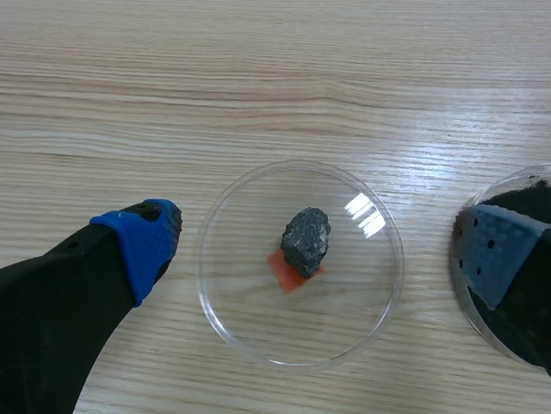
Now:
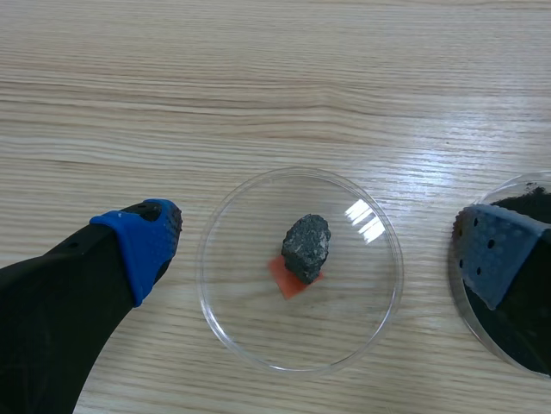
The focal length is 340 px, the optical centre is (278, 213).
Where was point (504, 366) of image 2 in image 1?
[505, 360]
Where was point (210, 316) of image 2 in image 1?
[209, 311]
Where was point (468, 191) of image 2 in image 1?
[470, 185]
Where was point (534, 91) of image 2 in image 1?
[537, 83]
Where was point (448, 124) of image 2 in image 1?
[450, 116]
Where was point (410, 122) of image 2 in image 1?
[411, 114]
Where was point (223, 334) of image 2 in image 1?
[222, 328]
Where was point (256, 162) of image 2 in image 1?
[255, 155]
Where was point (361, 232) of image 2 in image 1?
[361, 226]
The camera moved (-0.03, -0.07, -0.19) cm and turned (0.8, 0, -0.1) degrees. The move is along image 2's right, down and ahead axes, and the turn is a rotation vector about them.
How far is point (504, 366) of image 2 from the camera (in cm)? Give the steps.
In image 1: (505, 360)
Lens distortion: small
Without the rotation = (505, 360) rotated by (-0.8, 0, 0.1) degrees = (506, 366)
Shift in x = 506 - 504 = 2 px, too small to triangulate
Depth by eye ≈ 14.9 cm
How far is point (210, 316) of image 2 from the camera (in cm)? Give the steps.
In image 1: (209, 311)
Lens distortion: small
Without the rotation = (209, 311) rotated by (-0.8, 0, 0.1) degrees = (209, 316)
Shift in x = 209 - 210 = -1 px, too small to triangulate
Depth by eye ≈ 16.0 cm
